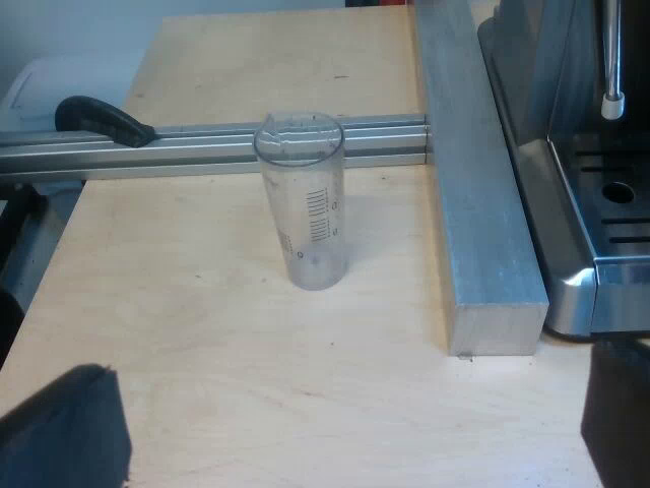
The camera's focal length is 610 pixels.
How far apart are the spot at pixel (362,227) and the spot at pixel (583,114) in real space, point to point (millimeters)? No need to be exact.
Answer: About 166 millimeters
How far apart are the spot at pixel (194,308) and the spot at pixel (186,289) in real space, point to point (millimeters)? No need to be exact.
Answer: About 19 millimeters
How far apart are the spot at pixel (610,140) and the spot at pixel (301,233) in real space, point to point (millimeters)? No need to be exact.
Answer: About 215 millimeters
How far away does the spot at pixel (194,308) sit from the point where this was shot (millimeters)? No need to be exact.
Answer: About 413 millimeters
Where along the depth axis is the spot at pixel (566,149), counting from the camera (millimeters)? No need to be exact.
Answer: About 409 millimeters
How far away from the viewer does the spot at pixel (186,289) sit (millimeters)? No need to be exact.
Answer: About 424 millimeters
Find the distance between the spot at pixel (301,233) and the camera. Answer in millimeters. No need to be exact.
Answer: About 374 millimeters
